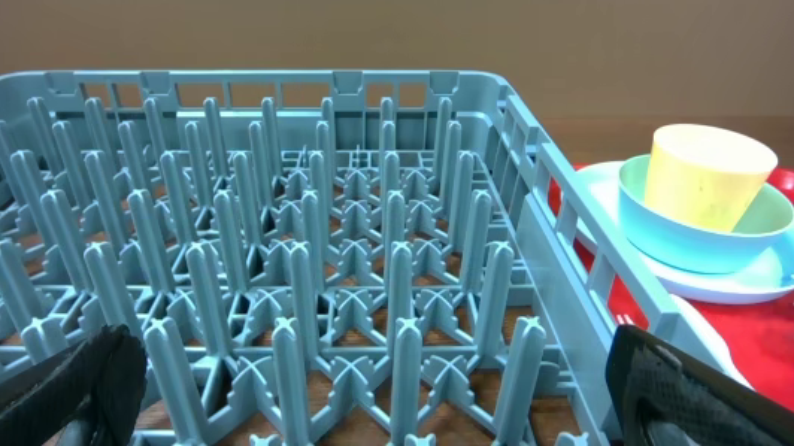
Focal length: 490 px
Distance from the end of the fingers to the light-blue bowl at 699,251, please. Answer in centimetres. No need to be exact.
I estimate 34cm.
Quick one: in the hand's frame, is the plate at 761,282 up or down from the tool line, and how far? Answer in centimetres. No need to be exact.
Go 15cm down.
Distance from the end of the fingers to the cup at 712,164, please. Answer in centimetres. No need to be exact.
I estimate 34cm.
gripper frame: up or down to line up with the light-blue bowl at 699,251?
Move the gripper down.
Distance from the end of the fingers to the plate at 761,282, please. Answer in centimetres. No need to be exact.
I estimate 38cm.
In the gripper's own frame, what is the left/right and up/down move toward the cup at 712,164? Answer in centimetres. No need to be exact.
It's 23cm right and 7cm down in the gripper's frame.
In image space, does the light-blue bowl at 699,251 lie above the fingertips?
Yes.
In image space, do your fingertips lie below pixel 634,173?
Yes.
